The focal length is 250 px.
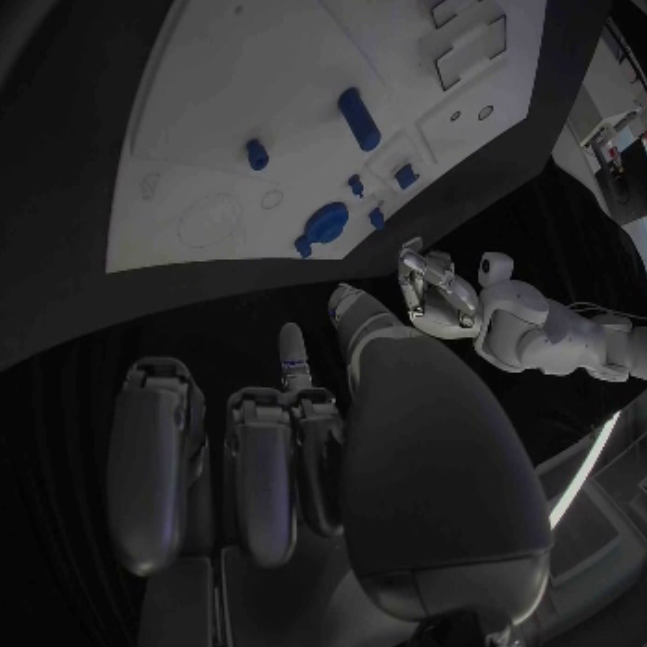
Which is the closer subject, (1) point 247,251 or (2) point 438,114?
(2) point 438,114

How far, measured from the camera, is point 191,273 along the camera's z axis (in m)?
0.27

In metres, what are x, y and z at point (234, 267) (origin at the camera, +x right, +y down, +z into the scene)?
(-0.118, -0.061, 0.321)

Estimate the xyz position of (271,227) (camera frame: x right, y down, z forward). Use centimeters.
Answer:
(-6.1, -9.2, 28.7)

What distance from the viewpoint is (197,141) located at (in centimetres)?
13.2

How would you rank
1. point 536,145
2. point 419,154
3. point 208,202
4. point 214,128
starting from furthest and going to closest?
point 536,145 → point 419,154 → point 208,202 → point 214,128

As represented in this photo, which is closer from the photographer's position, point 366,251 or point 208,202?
point 208,202

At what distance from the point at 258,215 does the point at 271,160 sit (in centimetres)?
8.0

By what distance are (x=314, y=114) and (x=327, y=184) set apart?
10.9 centimetres

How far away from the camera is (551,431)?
0.84 meters

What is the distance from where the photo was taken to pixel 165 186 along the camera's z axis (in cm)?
15.7

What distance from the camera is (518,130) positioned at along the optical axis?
293mm

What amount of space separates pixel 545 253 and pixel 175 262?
143.7cm

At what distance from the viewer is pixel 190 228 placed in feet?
0.69

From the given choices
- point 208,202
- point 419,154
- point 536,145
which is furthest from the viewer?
point 536,145

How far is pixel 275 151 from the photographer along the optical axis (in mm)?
175

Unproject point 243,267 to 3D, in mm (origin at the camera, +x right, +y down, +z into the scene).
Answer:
(-110, -63, 335)

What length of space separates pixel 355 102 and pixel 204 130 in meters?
0.10

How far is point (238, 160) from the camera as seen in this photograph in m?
0.16

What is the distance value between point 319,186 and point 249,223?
0.270ft

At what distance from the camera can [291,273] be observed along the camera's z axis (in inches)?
17.54

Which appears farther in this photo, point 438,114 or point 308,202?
point 308,202

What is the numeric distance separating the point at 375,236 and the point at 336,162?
268 millimetres
